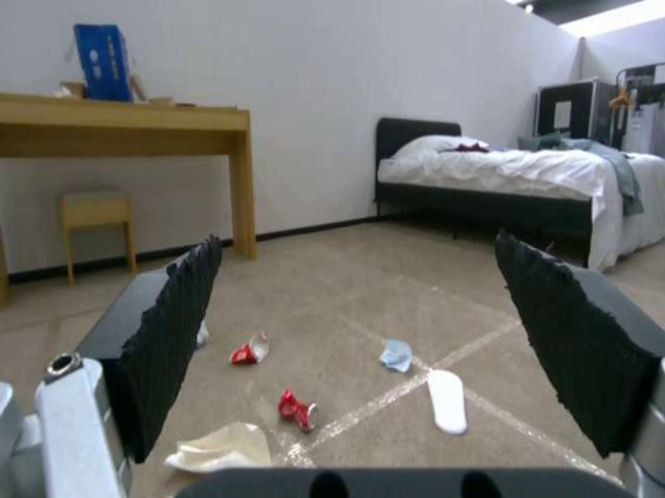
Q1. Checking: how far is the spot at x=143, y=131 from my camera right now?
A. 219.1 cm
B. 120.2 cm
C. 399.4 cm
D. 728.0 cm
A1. A

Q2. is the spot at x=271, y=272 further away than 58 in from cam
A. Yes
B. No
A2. A

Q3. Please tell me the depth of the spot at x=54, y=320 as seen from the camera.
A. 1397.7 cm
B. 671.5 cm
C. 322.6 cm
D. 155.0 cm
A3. D

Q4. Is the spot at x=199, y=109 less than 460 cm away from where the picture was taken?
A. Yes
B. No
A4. A

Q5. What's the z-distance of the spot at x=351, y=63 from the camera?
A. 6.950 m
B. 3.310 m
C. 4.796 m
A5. B

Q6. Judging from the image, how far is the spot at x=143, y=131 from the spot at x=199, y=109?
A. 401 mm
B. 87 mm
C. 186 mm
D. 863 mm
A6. A

